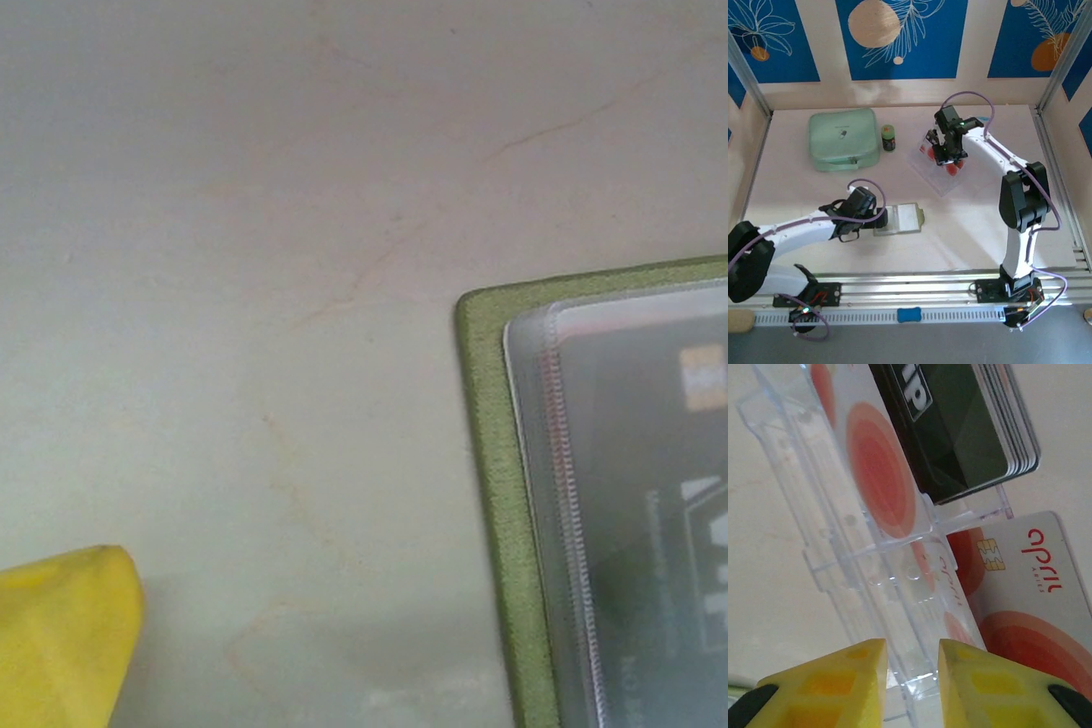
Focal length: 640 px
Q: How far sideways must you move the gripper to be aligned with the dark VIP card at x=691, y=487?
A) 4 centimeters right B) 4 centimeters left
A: A) 4 centimeters right
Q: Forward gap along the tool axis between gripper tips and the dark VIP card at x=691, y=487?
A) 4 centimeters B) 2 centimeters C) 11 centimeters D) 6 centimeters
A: B) 2 centimeters
